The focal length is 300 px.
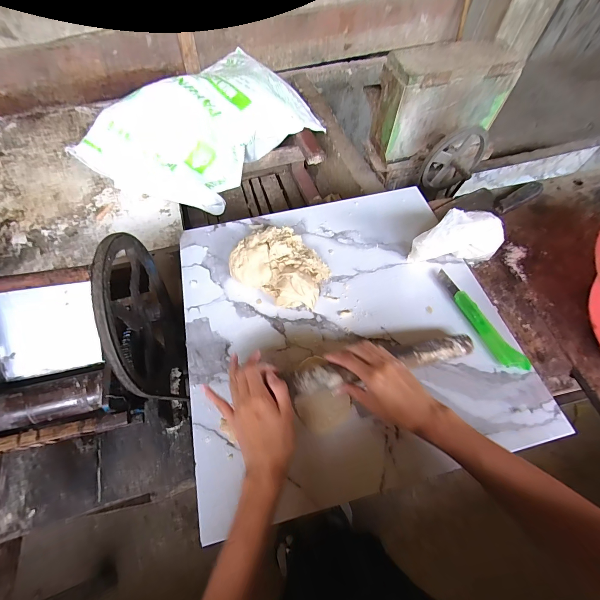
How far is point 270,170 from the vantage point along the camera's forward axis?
4.008 feet

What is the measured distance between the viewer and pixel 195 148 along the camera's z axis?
906 mm

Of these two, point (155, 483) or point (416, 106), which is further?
point (416, 106)

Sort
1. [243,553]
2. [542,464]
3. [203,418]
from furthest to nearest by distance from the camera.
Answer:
[542,464], [203,418], [243,553]

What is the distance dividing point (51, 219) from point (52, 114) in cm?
53.6

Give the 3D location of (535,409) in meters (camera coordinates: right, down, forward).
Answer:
(0.325, 0.150, 0.421)

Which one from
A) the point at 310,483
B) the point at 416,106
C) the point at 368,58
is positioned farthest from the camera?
the point at 368,58

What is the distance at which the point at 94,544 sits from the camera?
1.004 m

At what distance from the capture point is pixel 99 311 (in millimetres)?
368

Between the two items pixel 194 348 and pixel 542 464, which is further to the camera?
pixel 542 464

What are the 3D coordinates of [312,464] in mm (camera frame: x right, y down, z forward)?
(16, 210, 391)

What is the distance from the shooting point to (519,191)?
61.9cm

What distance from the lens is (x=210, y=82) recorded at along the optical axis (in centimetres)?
87.9

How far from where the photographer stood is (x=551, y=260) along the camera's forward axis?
0.561m

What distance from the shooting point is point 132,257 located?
501mm

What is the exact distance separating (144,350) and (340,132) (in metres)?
1.002

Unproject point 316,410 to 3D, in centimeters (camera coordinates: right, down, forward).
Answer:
(2.2, 15.2, 41.9)

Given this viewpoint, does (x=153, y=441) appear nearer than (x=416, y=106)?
Yes

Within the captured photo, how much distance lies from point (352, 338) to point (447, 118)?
78.2 centimetres

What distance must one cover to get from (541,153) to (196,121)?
1.813 metres

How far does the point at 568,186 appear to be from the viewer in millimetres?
655

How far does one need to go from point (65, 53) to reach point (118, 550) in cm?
170.2

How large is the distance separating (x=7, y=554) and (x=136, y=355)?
1.880 ft
